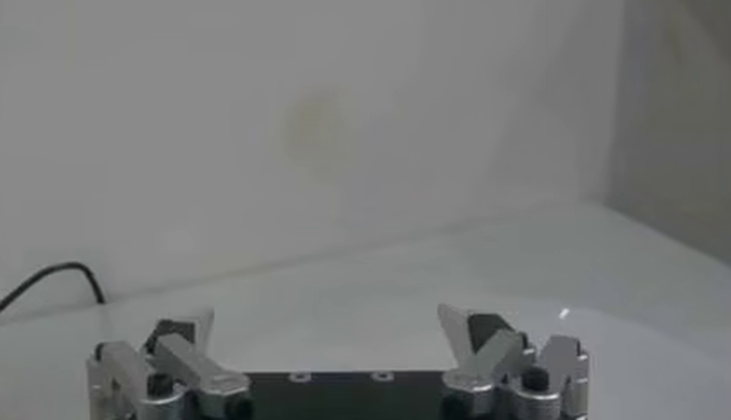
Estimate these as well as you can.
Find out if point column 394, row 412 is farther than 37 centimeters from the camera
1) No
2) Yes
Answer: 1) No
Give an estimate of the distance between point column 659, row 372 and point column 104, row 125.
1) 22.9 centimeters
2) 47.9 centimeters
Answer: 2) 47.9 centimeters
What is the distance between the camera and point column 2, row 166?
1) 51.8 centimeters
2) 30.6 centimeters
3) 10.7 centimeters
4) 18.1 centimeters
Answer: 1) 51.8 centimeters
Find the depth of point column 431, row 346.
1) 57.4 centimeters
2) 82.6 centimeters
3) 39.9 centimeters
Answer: 3) 39.9 centimeters
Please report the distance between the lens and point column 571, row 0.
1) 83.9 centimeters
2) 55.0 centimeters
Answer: 2) 55.0 centimeters
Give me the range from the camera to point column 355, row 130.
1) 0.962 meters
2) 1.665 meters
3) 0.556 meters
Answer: 3) 0.556 meters
